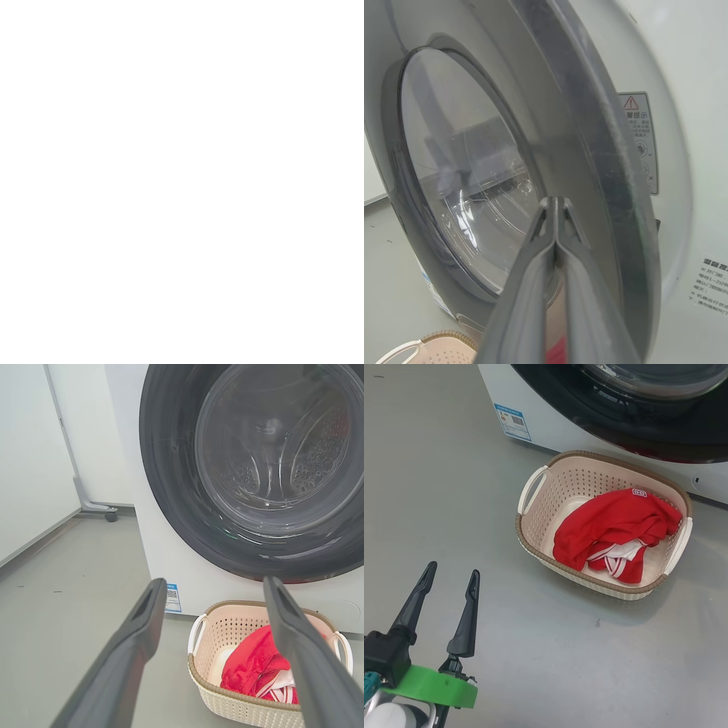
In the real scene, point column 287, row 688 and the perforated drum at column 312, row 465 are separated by 42 cm, point to point.
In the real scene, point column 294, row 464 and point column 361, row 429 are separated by 12 cm, point to point.
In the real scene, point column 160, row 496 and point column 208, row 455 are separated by 12 cm, point to point.
